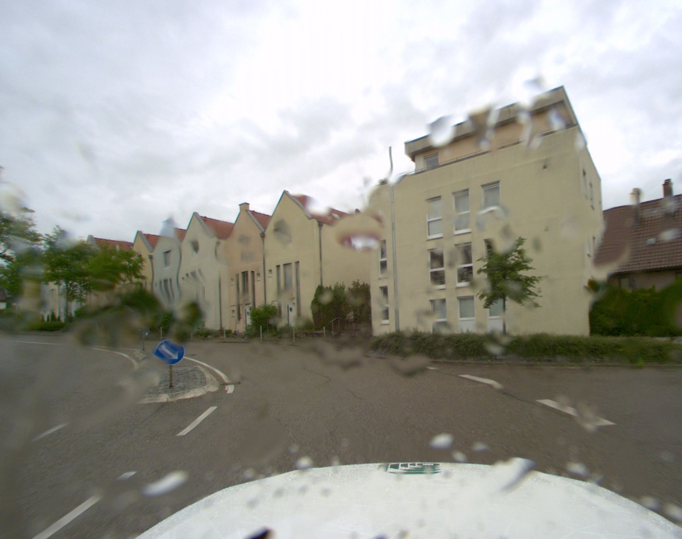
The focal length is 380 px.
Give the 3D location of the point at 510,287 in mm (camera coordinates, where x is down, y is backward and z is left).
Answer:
(613, -13113, -6163)

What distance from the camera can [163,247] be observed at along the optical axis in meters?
39.8

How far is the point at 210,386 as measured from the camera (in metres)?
9.42

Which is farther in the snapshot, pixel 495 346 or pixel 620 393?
pixel 495 346

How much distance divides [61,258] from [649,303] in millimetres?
43488

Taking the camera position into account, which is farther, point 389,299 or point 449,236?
point 389,299

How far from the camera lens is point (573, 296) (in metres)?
15.5

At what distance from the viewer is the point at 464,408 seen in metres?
5.72

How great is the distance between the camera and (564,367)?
10.0 metres

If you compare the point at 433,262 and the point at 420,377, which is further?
the point at 433,262

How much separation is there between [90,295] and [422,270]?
40.2 metres

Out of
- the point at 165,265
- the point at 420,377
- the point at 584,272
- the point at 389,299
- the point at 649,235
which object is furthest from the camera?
the point at 165,265

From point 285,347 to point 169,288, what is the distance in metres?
22.9

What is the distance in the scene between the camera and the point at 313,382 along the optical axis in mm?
9285

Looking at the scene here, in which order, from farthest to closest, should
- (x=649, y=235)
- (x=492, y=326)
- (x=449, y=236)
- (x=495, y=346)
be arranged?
(x=649, y=235), (x=449, y=236), (x=492, y=326), (x=495, y=346)

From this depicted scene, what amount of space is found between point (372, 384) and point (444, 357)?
4.42 meters

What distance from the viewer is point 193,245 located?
36.1 m

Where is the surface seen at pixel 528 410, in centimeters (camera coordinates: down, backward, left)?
(213, -530, -288)

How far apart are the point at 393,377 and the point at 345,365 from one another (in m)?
3.12

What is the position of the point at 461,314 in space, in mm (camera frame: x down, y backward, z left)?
(2308, -19351, -6404)

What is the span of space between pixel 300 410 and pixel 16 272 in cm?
4909

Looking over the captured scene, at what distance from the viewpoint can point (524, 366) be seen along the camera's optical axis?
33.8 feet

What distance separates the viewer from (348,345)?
19.2 m
